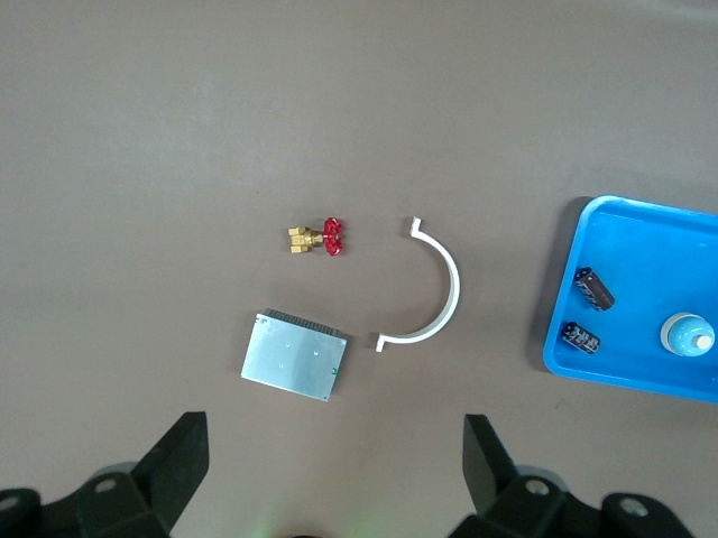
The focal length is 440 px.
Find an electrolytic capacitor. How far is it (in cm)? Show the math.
Location: (587, 280)
Edges: (578, 270), (608, 309)
Apparent size = sqrt((608 - 578)^2 + (309 - 270)^2) = 49 px
Actual size ≈ 6.9 cm
Depth = focal length * actual size / apparent size = 440 * 6.9 / 49 = 62.0 cm
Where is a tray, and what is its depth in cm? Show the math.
Location: (652, 252)
Edges: (628, 387), (661, 205)
Apparent size = sqrt((661 - 628)^2 + (387 - 205)^2) = 185 px
Actual size ≈ 26.4 cm
Depth = focal length * actual size / apparent size = 440 * 26.4 / 185 = 62.8 cm
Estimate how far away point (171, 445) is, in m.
0.125
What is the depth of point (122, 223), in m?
0.612
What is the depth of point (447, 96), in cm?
58.5
